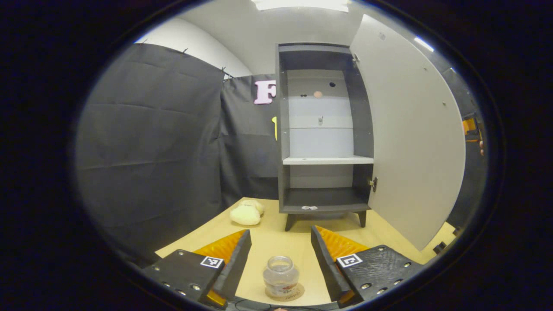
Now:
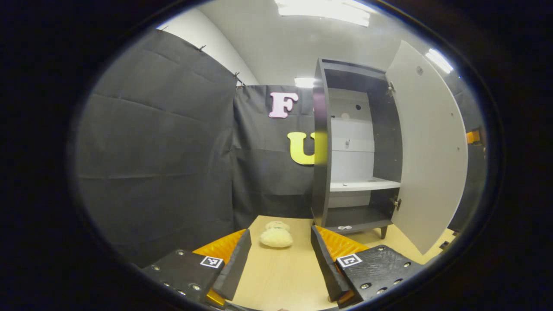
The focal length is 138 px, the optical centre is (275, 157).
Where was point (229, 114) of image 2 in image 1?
[217, 105]
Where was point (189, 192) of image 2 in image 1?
[180, 176]
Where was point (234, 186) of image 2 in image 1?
[224, 171]
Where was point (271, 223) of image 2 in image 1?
[244, 201]
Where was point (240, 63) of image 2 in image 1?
[230, 57]
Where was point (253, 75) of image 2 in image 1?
[245, 66]
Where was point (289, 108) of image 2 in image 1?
[273, 94]
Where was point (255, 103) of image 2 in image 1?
[240, 93]
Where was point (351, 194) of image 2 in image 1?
[322, 173]
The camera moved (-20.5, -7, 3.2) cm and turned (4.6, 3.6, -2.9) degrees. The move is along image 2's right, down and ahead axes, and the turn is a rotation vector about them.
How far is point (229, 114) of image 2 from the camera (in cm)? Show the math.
In image 1: (217, 105)
Lens distortion: too large to triangulate
Depth by eye ≈ 119.6 cm
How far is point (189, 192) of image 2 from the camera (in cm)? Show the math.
In image 1: (180, 176)
Lens distortion: too large to triangulate
Depth by eye ≈ 72.3 cm
